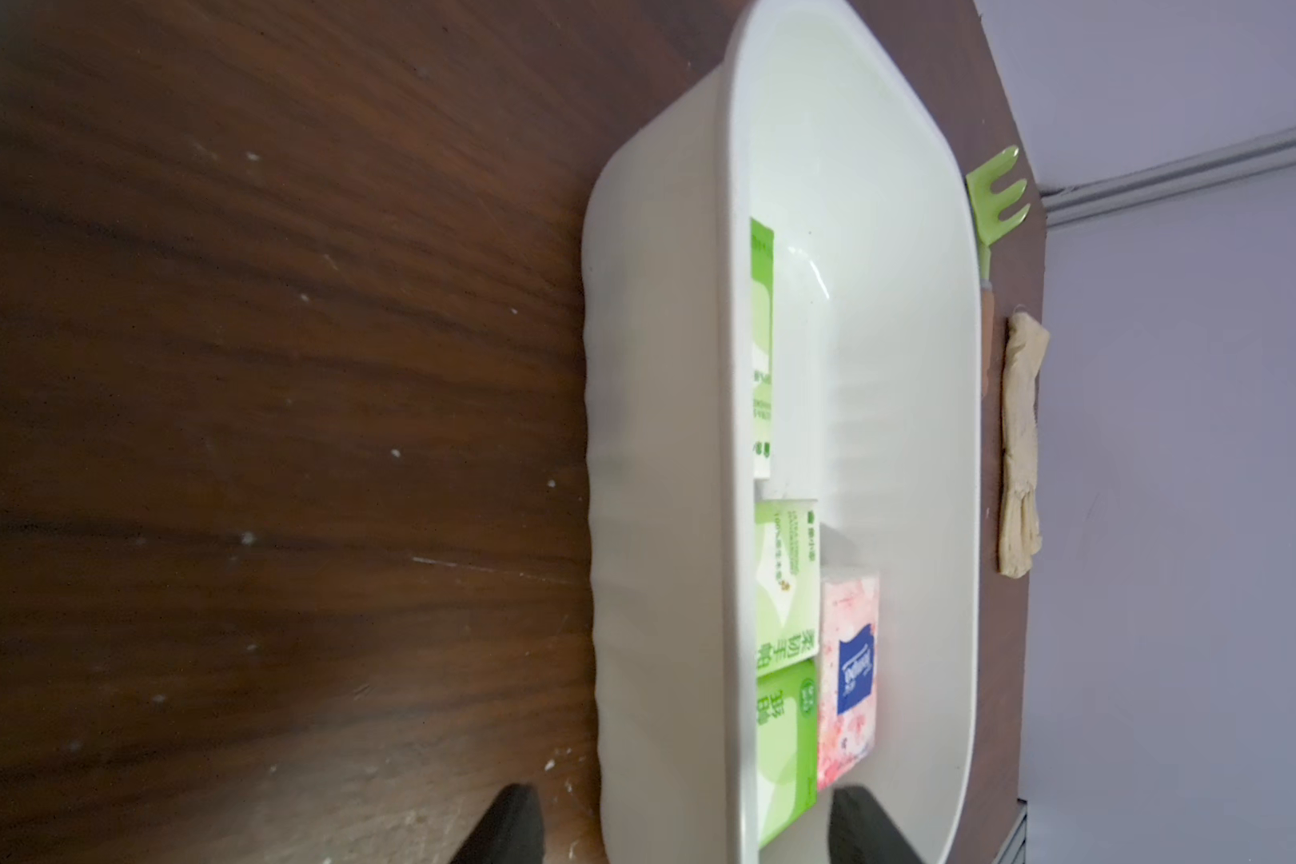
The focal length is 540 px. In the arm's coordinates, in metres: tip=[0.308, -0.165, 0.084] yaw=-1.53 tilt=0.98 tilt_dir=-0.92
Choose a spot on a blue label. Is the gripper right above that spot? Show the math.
Blue label: pixel (855, 652)
Spot straight below the gripper: (501, 701)
Offset right in the image ≈ 0.131 m
Offset up in the image ≈ -0.009 m (as if seen from straight overhead; perspective puts the point's pixel above the landing spot)
Image right, in the arm's axes = (cos(yaw), sin(yaw)) = (cos(-1.53), sin(-1.53)) = (0.041, -0.999)
Image up, in the arm's axes = (-sin(yaw), cos(yaw)) = (0.999, 0.041)
Move = offset right × image right + offset up × image up = 0.131 × (0.041, -0.999) + (-0.009) × (0.999, 0.041) = (-0.004, -0.131) m
Target = tip + move = (0.308, -0.165) + (-0.004, -0.131) = (0.304, -0.296) m
Distance to move = √((-0.004)² + (-0.131)²) = 0.131 m
Lined up (within 0.02 m)? 0.131 ≥ 0.02, so no
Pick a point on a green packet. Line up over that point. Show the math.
Green packet: pixel (787, 692)
Spot straight below the gripper: (501, 701)
Offset right in the image ≈ 0.084 m
Offset up in the image ≈ -0.011 m
Image right, in the arm's axes = (cos(yaw), sin(yaw)) = (cos(-1.53), sin(-1.53)) = (0.041, -0.999)
Image up, in the arm's axes = (-sin(yaw), cos(yaw)) = (0.999, 0.041)
Move = offset right × image right + offset up × image up = 0.084 × (0.041, -0.999) + (-0.011) × (0.999, 0.041) = (-0.008, -0.084) m
Target = tip + move = (0.308, -0.165) + (-0.008, -0.084) = (0.300, -0.249) m
Distance to move = √((-0.008)² + (-0.084)²) = 0.084 m
Lined up already (within 0.02 m)? 0.084 ≥ 0.02, so no
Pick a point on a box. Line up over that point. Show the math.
Box: pixel (787, 565)
Spot straight below the gripper: (501, 701)
Offset right in the image ≈ 0.079 m
Offset up in the image ≈ 0.028 m
Image right, in the arm's axes = (cos(yaw), sin(yaw)) = (cos(-1.53), sin(-1.53)) = (0.041, -0.999)
Image up, in the arm's axes = (-sin(yaw), cos(yaw)) = (0.999, 0.041)
Move = offset right × image right + offset up × image up = 0.079 × (0.041, -0.999) + 0.028 × (0.999, 0.041) = (0.031, -0.078) m
Target = tip + move = (0.308, -0.165) + (0.031, -0.078) = (0.339, -0.243) m
Distance to move = √(0.031² + (-0.078)²) = 0.084 m
Lined up already (within 0.02 m)? 0.084 ≥ 0.02, so no
